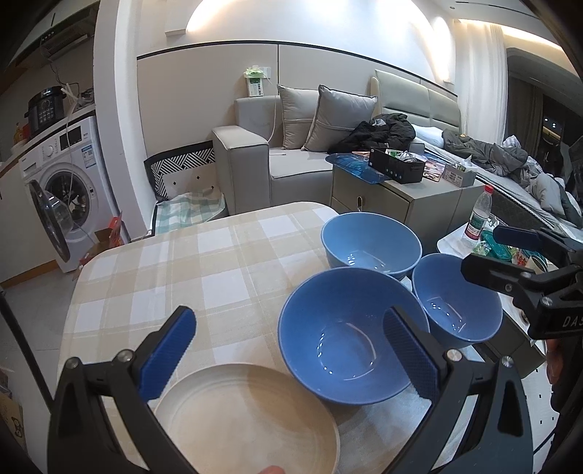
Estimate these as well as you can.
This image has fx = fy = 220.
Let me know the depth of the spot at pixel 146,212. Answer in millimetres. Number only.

1173

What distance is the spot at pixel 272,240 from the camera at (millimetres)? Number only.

485

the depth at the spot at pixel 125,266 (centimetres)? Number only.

40.5

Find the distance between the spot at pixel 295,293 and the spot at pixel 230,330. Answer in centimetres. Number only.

13.1

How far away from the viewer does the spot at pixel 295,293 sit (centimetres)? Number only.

25.3

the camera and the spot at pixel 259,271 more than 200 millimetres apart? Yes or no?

yes

